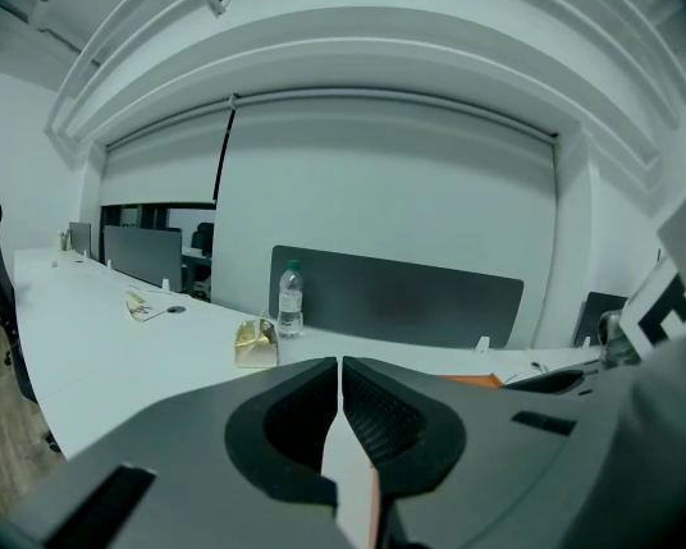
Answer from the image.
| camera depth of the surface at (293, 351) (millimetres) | 472 |
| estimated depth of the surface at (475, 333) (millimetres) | 533 |
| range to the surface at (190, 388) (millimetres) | 275 |
